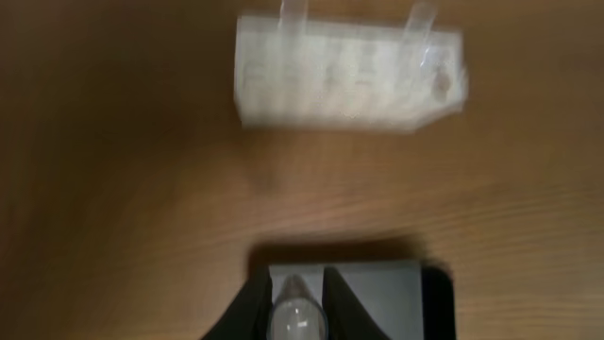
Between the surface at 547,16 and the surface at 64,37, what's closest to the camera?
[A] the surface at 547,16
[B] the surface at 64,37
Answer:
B
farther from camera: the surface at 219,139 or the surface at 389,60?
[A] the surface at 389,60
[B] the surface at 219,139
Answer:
B
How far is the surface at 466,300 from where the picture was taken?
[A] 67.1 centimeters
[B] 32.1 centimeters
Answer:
B
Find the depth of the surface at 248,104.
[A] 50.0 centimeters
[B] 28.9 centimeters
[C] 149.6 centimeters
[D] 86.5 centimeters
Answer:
B
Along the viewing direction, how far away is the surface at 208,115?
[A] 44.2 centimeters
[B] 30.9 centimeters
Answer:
B
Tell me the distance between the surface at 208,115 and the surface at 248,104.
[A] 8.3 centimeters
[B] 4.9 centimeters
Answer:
B
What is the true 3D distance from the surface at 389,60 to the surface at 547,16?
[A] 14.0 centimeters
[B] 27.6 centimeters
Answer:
B
